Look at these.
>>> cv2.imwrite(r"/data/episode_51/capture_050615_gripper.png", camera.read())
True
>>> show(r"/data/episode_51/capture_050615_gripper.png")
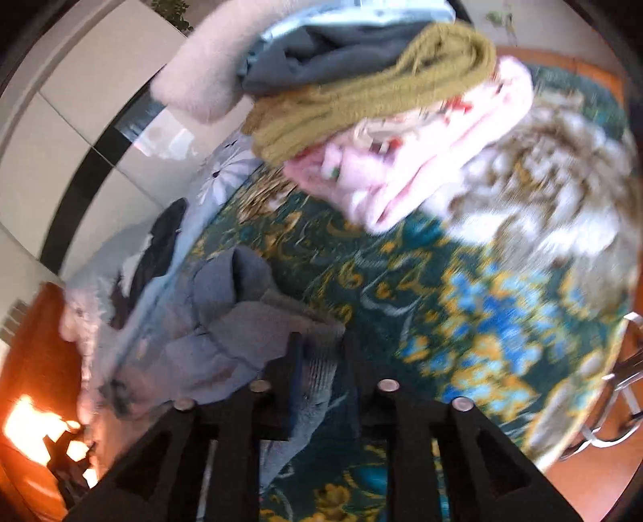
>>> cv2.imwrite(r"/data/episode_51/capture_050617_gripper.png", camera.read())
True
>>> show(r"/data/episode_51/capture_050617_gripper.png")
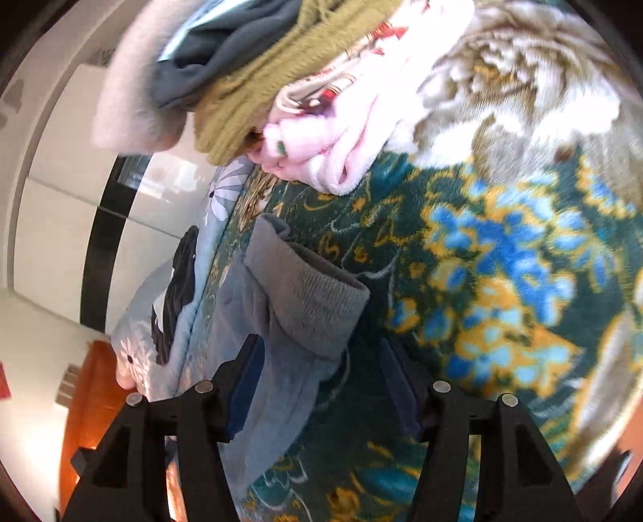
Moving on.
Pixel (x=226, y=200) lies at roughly fifty-two centimetres from the camera.
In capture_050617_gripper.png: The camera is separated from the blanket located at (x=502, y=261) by eight centimetres.
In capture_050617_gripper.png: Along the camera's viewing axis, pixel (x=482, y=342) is eight centimetres out.
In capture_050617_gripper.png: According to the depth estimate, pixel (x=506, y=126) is nine centimetres from the camera.
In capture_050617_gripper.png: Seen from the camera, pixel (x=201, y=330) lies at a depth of forty-eight centimetres.
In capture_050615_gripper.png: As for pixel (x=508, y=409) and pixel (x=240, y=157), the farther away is pixel (x=240, y=157).
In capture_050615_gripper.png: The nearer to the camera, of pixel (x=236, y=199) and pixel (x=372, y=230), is pixel (x=372, y=230).
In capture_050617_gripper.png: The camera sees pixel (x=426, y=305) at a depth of eleven centimetres.
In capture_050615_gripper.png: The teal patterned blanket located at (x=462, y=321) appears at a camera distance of thirteen centimetres.
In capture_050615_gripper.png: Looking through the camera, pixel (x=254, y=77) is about twelve centimetres away.
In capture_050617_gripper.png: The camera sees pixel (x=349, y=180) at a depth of seventeen centimetres.
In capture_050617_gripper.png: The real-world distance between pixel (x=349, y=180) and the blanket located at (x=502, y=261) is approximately twelve centimetres.
